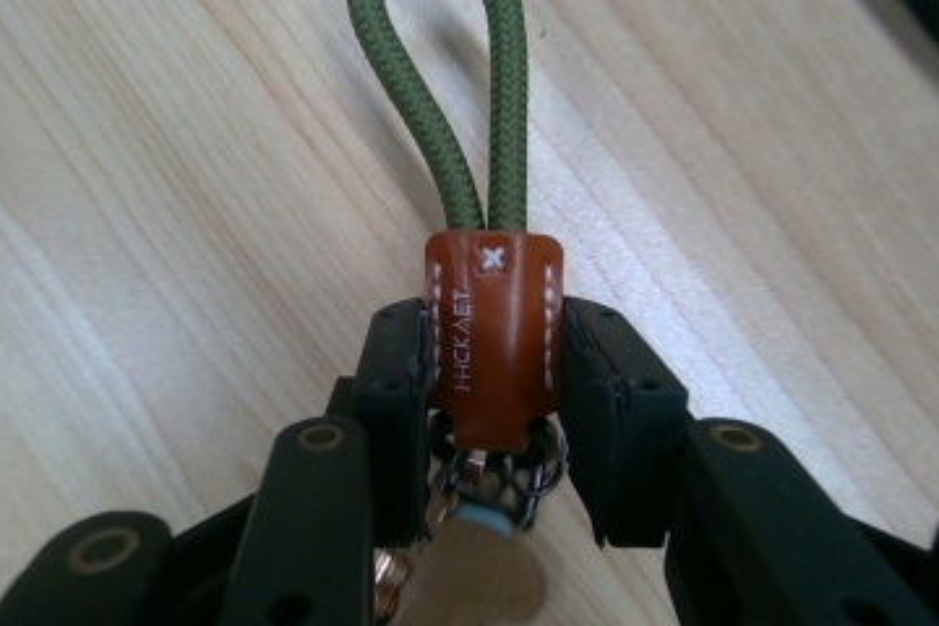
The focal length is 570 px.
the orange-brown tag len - 3.6 cm
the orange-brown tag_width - 2.1 cm
